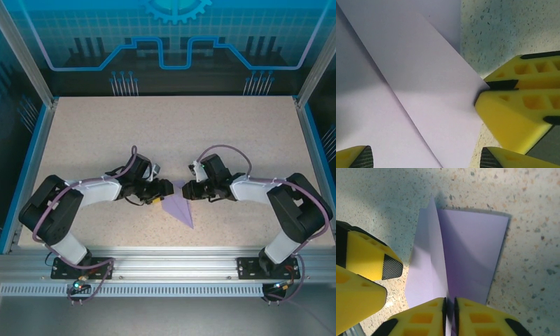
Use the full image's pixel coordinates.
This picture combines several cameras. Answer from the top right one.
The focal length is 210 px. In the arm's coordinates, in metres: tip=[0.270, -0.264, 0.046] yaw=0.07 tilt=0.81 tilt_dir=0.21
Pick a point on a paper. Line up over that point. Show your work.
Paper: at (386, 86)
Going straight down, the gripper lands at: (381, 125)
Error right in the image ≈ 0.006 m
Error up in the image ≈ 0.023 m
Image right, in the arm's axes = (cos(yaw), sin(yaw)) = (cos(0.07), sin(0.07)) = (0.998, 0.070)
Image up, in the arm's axes = (-sin(yaw), cos(yaw)) = (-0.070, 0.998)
Move = error right × image right + error up × image up = 0.006 × (0.998, 0.070) + 0.023 × (-0.070, 0.998) = (0.004, 0.023) m
New position = tip + move = (0.270, -0.264) + (0.004, 0.023) = (0.274, -0.241) m
Length of the move = √(0.004² + 0.023²) = 0.023 m
Lined up already (within 0.02 m)? 0.023 ≥ 0.02, so no
